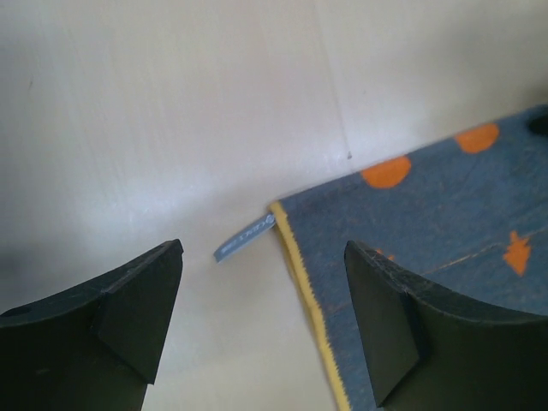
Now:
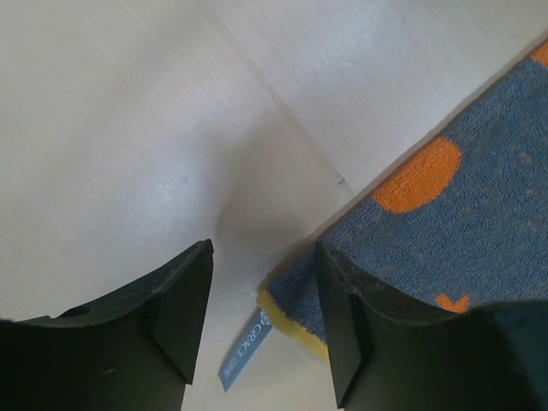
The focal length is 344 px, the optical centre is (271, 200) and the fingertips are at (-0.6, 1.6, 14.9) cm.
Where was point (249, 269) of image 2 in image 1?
[265, 191]
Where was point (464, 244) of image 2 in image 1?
[399, 222]
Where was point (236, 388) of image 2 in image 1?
[227, 260]
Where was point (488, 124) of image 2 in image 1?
[427, 159]
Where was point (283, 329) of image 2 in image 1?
[284, 234]
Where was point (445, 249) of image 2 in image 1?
[389, 221]
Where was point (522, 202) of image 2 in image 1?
[435, 210]
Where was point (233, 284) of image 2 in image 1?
[249, 198]
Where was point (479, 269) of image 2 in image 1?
[403, 242]
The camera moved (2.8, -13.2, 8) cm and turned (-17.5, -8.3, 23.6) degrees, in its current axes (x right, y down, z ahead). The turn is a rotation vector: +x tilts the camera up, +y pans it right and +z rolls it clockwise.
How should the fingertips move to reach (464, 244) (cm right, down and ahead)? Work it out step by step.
Match in image 1: (399, 222)
Lens distortion: small
With the camera's turn undone = (399, 222) rotated by (17.5, 8.3, -23.6) degrees = (442, 44)
Shift in y = 44 − 244 = -200 px
Pixels from centre = 44 − 200 = -156 px
Depth = (focal length × move down − pixels from centre × move ahead) ÷ shift = (344 × (-13.2) − (-156) × 8) ÷ (-200) = (-4540.8 − (-1248)) ÷ (-200) = -3292.8 ÷ (-200) = 16.5 cm
Right of the camera ≈ 9.5 cm
Down from the camera ≈ 2.2 cm
Offset = (right, down, depth) − fingertips = (9.5, 2.2, 16.5) − (-0.6, 1.6, 14.9) = (10.1, 0.6, 1.6) cm
Between the fingers? no
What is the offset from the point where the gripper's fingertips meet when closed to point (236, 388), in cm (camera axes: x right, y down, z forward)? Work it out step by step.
Match in image 1: (227, 260)
Lens distortion: small
With the camera's turn undone = (227, 260) rotated by (17.5, 8.3, -23.6) degrees = (282, 159)
Shift in y = 159 − 388 = -229 px
Pixels from centre = 159 − 200 = -41 px
Depth = (focal length × move down − pixels from centre × move ahead) ÷ shift = (344 × (-13.2) − (-41) × 8) ÷ (-229) = (-4540.8 − (-328)) ÷ (-229) = -4212.8 ÷ (-229) = 18.4 cm
Right of the camera ≈ -1.9 cm
Down from the camera ≈ 10.3 cm
Offset = (right, down, depth) − fingertips = (-1.9, 10.3, 18.4) − (-0.6, 1.6, 14.9) = (-1.3, 8.7, 3.5) cm
Between the fingers? no
